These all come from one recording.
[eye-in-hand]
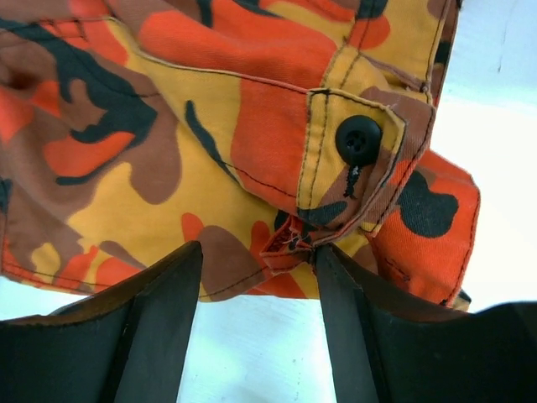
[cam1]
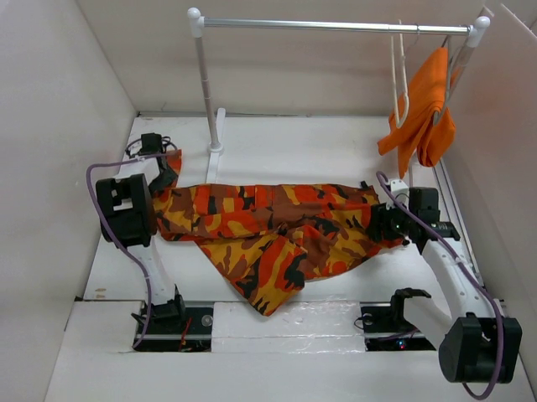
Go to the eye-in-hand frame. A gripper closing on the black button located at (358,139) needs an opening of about sixteen millimetres.
